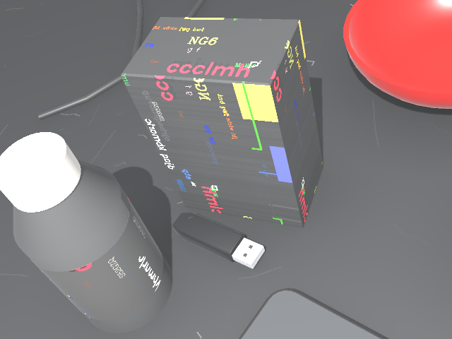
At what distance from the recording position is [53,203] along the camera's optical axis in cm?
20.7

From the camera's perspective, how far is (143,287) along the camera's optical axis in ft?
0.829

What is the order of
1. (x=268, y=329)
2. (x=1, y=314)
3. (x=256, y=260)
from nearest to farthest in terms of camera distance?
1. (x=268, y=329)
2. (x=256, y=260)
3. (x=1, y=314)

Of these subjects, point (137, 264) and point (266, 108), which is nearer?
point (266, 108)

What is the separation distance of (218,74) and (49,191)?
8.0cm

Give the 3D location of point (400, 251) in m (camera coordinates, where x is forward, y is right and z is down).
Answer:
(0.261, 0.084, 0.039)

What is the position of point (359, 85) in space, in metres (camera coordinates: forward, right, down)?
(0.341, 0.083, -0.052)

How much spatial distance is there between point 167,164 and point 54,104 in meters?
0.163

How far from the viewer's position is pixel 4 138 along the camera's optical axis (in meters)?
0.392

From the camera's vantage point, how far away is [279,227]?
0.287 metres

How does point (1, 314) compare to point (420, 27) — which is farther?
point (420, 27)

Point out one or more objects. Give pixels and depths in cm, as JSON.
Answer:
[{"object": "USB stick", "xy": [217, 239], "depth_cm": 27.8}, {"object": "bottle", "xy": [84, 234], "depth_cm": 21.5}]

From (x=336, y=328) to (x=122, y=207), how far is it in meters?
0.106

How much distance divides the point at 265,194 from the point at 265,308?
0.182 feet

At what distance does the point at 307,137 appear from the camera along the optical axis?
268 millimetres

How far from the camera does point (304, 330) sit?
239 mm

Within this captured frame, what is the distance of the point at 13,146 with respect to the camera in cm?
21.6

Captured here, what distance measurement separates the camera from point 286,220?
0.926ft
